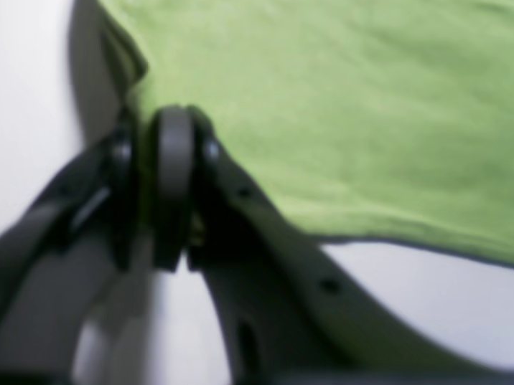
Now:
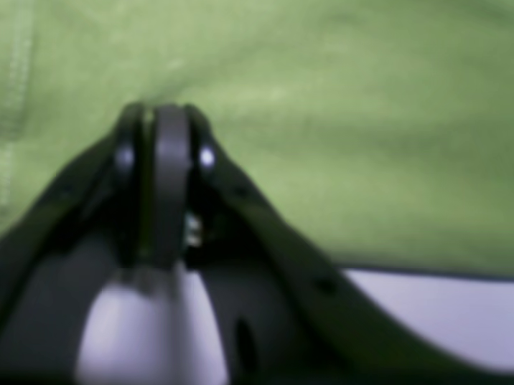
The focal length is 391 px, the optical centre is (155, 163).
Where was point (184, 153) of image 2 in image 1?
on the gripper
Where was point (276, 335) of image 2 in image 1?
on the gripper
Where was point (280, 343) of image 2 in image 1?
on the gripper
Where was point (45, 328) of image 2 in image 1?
on the gripper
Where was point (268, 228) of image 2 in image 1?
on the gripper
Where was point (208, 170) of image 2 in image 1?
on the gripper
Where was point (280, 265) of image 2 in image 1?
on the gripper
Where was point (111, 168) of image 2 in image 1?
on the gripper
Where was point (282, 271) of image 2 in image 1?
on the gripper
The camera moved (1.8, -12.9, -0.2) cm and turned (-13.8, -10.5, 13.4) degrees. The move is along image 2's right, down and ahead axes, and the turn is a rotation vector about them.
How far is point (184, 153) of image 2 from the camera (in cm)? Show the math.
Same point in image 1: it moves with the camera, so can't triangulate
Estimated depth ≈ 9.2 cm
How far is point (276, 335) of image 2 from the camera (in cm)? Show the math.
Same point in image 1: it moves with the camera, so can't triangulate
Estimated depth ≈ 6.6 cm
